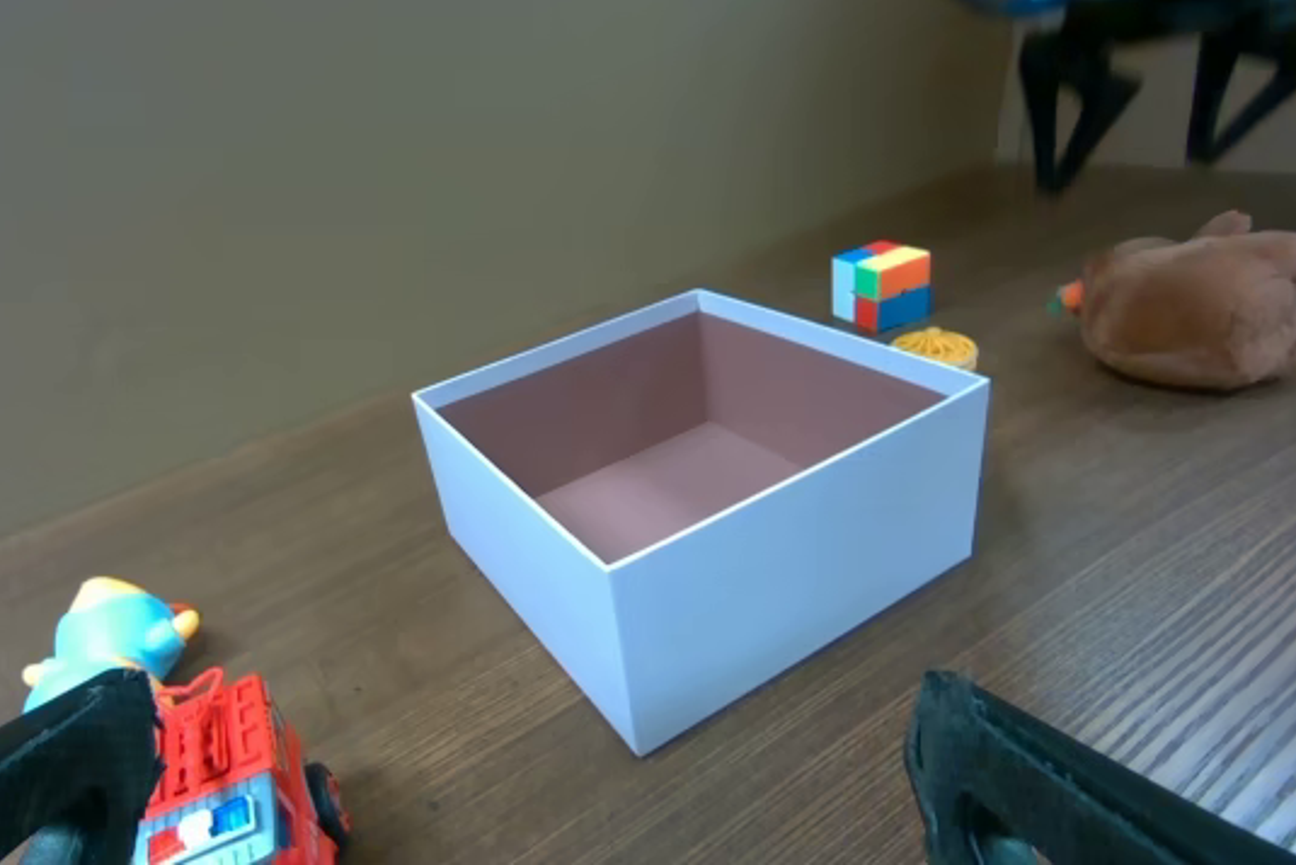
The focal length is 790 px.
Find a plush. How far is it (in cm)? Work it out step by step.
Pixel: (1193, 311)
Edges: (1184, 243), (1184, 386)
Size in the image = 386 - 243 = 143 px
Real size: about 7.9 cm
Depth = focal length * real size / size in the image = 790 * 7.9 / 143 = 43.6 cm
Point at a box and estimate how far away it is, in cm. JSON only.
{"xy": [708, 463], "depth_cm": 46.5}
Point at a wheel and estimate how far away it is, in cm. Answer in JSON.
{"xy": [320, 778], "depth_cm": 27.8}
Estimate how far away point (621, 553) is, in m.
0.41
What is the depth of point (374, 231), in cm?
60.7
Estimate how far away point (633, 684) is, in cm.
27.7
